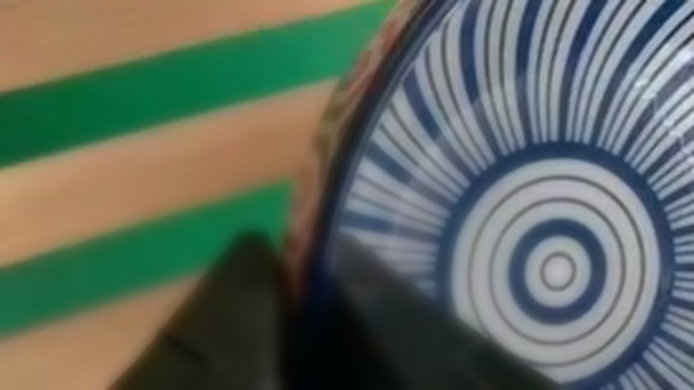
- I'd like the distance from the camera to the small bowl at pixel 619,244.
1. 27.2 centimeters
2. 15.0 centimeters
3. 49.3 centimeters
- 2. 15.0 centimeters
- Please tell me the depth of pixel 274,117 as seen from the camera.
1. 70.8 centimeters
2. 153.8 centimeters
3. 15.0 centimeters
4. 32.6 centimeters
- 3. 15.0 centimeters
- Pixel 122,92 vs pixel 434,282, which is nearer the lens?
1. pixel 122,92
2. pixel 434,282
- 2. pixel 434,282
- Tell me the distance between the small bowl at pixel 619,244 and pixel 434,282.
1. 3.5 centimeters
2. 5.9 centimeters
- 1. 3.5 centimeters
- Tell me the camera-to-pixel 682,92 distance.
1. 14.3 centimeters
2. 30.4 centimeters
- 1. 14.3 centimeters
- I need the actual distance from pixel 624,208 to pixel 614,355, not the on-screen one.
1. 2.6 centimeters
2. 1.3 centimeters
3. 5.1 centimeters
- 1. 2.6 centimeters
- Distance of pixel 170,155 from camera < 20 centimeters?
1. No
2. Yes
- 2. Yes
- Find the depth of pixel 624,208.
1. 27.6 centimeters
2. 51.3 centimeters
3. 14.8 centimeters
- 3. 14.8 centimeters
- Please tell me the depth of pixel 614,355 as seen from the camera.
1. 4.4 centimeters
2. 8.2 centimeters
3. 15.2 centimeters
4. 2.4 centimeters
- 3. 15.2 centimeters
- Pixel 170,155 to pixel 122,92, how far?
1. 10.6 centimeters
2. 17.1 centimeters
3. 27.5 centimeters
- 2. 17.1 centimeters
